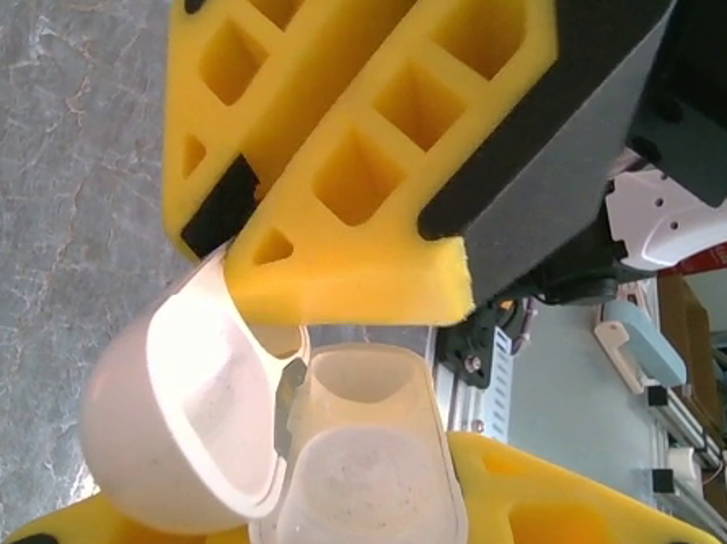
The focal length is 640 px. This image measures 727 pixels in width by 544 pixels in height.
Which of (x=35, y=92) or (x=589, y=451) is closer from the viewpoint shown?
(x=35, y=92)

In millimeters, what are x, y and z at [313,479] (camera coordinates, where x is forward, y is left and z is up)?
(68, 5, -22)

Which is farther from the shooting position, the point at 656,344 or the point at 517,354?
the point at 656,344

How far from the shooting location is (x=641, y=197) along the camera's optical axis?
0.438 meters

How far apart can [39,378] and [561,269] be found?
13.88 inches

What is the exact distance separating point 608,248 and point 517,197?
405 mm

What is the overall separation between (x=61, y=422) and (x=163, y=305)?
233mm

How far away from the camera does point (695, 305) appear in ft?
10.945

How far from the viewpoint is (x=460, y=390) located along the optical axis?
52.0 cm

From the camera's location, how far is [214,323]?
0.252ft

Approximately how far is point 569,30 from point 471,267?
3.0 cm

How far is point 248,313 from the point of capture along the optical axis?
88 mm

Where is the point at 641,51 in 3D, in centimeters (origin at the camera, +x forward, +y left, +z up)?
(6.7, -2.9, 2.3)

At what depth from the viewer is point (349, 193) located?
0.088 meters

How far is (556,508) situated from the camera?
0.070 m

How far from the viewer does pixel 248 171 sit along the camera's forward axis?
0.092 m

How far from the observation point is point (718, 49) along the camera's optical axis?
96 millimetres

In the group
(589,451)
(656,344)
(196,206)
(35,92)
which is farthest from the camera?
(656,344)

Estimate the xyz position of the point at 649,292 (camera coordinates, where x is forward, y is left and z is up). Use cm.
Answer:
(97.1, -42.9, -2.9)

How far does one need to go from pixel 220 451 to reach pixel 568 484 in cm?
3.8

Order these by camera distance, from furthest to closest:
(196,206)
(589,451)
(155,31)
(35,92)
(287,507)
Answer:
(589,451) > (155,31) > (35,92) > (196,206) > (287,507)

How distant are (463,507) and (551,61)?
0.048 metres
